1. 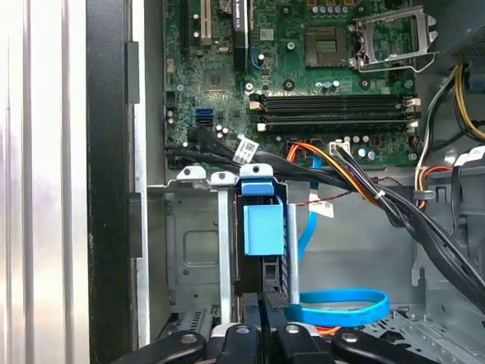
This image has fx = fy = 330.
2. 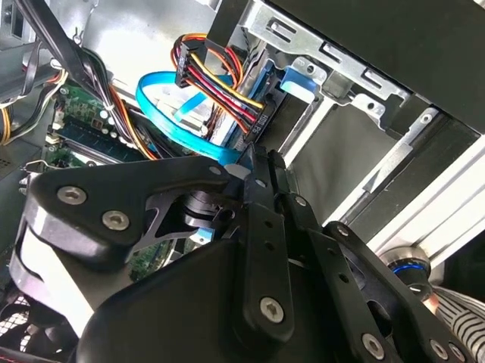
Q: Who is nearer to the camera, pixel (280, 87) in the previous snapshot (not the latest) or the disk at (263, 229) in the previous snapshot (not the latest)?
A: The disk at (263, 229) in the previous snapshot (not the latest)
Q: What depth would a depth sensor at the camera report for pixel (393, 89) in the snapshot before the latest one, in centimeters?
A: 31.9 cm
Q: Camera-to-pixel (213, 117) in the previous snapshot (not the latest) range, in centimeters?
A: 31.1 cm
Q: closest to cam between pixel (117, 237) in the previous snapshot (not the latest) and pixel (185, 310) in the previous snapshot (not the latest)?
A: Pixel (117, 237) in the previous snapshot (not the latest)
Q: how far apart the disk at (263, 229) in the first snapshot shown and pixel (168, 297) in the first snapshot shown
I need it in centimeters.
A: 18.5 cm
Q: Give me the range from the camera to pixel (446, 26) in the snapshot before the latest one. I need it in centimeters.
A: 28.1 cm
